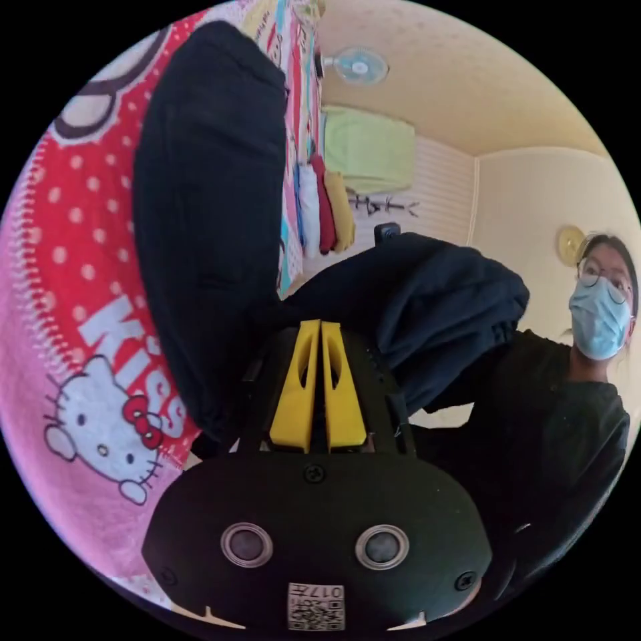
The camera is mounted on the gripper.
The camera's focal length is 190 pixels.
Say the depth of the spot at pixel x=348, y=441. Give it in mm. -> About 60 mm.
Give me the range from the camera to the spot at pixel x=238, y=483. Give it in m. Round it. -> About 0.04 m.
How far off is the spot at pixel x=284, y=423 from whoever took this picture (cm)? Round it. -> About 7 cm.
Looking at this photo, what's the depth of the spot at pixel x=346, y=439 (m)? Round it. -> About 0.06 m.
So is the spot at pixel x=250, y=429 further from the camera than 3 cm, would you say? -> Yes.
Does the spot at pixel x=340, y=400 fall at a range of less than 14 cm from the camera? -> Yes.
